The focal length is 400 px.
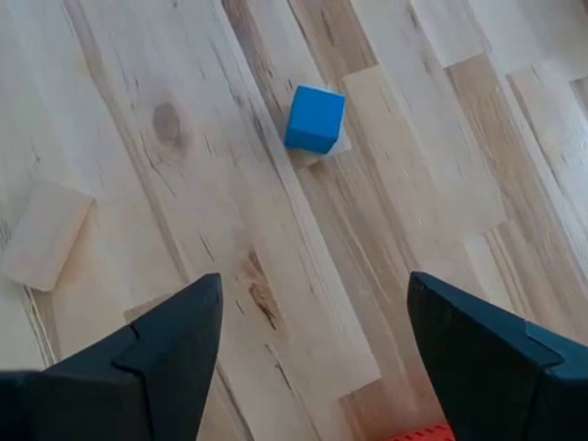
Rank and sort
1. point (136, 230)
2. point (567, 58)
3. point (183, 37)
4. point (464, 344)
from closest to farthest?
point (464, 344), point (136, 230), point (183, 37), point (567, 58)

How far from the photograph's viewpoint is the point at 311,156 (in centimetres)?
26.9

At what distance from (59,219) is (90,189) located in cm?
2.8

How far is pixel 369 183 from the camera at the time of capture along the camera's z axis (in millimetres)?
273

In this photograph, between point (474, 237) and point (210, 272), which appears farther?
point (474, 237)

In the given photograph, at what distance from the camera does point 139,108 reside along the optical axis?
25.7 centimetres

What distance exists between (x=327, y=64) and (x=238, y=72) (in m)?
0.063

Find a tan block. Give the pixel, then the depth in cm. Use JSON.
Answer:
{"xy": [44, 235], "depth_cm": 22.5}

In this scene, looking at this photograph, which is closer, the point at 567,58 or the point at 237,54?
the point at 237,54

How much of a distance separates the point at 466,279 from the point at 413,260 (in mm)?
39

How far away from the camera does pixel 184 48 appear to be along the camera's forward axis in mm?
267

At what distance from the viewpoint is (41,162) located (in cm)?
24.3

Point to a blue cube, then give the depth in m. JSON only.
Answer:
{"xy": [314, 119], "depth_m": 0.242}

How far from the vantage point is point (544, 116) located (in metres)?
0.300

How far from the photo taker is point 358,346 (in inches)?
10.09

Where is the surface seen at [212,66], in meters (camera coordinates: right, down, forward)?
(-0.055, -0.104, 0.268)

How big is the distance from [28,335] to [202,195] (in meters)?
0.132

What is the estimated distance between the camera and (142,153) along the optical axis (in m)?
0.253

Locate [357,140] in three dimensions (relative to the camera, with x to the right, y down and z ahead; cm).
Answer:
(4.3, -5.5, 27.6)
